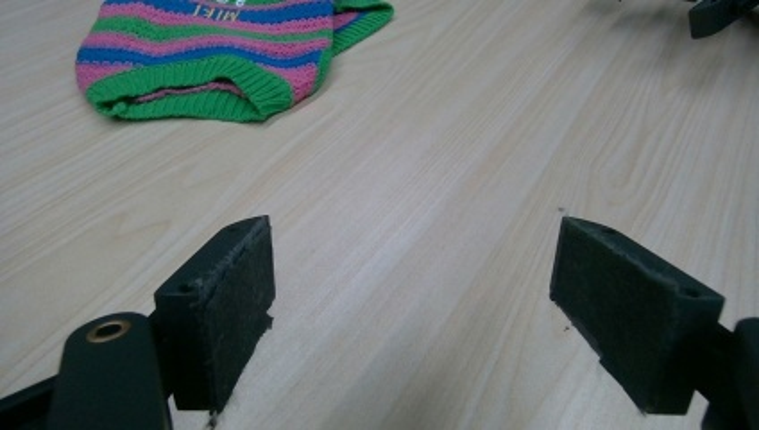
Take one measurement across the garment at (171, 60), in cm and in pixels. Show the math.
Real span ≈ 15.7 cm
Endpoints: (77, 60), (330, 60)
Apparent span = 330 - 77 = 253 px
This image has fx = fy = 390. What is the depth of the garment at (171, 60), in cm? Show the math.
Depth = focal length * real span / apparent span = 390 * 15.7 / 253 = 24.2 cm
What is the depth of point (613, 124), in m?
0.23
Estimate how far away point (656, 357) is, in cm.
6.7
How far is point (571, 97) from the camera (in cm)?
24.6
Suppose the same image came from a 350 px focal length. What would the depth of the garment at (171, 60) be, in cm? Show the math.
Depth = focal length * real span / apparent span = 350 * 15.7 / 253 = 21.7 cm
